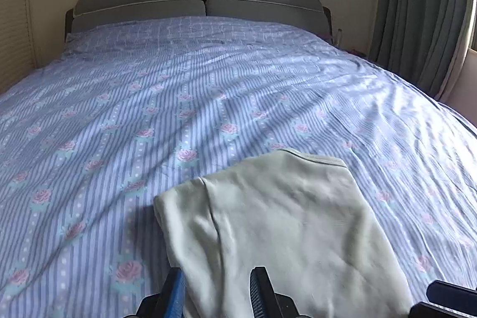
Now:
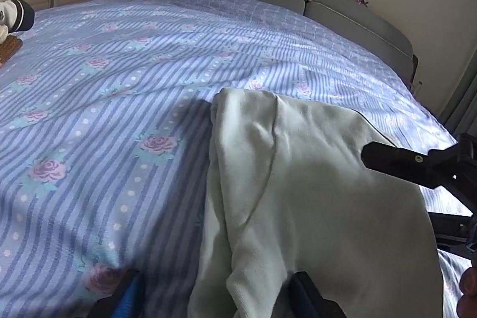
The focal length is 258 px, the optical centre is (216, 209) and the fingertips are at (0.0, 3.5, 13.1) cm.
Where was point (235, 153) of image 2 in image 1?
[190, 261]
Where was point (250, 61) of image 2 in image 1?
[171, 123]
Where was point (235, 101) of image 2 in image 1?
[172, 204]
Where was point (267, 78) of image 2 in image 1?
[192, 138]
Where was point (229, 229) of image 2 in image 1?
out of view
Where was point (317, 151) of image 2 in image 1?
[258, 222]
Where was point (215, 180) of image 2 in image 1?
[183, 293]
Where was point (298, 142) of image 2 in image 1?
[239, 218]
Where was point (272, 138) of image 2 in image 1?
[214, 228]
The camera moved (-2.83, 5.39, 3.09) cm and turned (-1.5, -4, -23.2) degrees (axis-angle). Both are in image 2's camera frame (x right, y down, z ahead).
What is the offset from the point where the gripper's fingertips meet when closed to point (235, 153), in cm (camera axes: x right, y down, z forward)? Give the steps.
In image 1: (190, 261)
Lens distortion: small
With the camera's turn undone = (190, 261) rotated by (1.5, 4, 23.2) degrees = (191, 243)
Shift in y = 243 - 153 = 90 px
Pixels from centre = 243 - 209 = 34 px
Depth = (focal length · move down - pixels from centre · move ahead) / shift = (258 · 5.39 - 34 · 3.09) / 90 = (1390.62 - 105.06) / 90 = 1285.56 / 90 = 14.3 cm
Right of the camera = (x - centre x) · depth / focal length = (235 - 216) · 14.3 / 258 = 1.1 cm
Down from the camera = (y - centre y) · depth / focal length = (153 - 209) · 14.3 / 258 = -3.1 cm
Offset = (right, down, depth) - fingertips = (1.1, -3.1, 14.3) - (0.0, 3.5, 13.1) = (1.1, -6.6, 1.2) cm
Between the fingers? no
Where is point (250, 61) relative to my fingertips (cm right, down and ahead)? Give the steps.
In image 1: (171, 123)
Lens distortion: too large to triangulate
Depth ≈ 27.6 cm
Right of the camera ≈ 4.1 cm
Down from the camera ≈ -18.1 cm
Offset = (right, down, depth) - fingertips = (4.1, -18.1, 27.6) - (0.0, 3.5, 13.1) = (4.1, -21.6, 14.5) cm
Between the fingers? no
